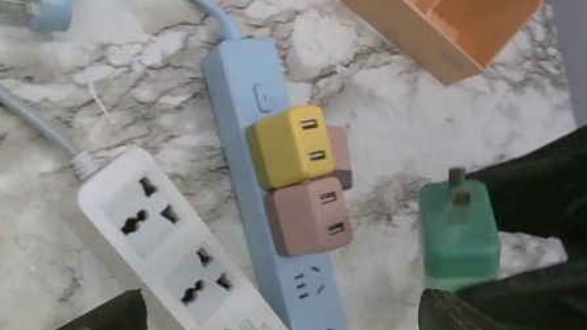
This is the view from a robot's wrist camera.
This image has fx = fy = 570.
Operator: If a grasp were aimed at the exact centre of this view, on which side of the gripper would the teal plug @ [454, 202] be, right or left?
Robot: right
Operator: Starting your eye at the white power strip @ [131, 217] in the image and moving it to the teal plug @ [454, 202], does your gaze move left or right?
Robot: right
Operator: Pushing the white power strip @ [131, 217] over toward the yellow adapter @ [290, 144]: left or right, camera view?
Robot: right
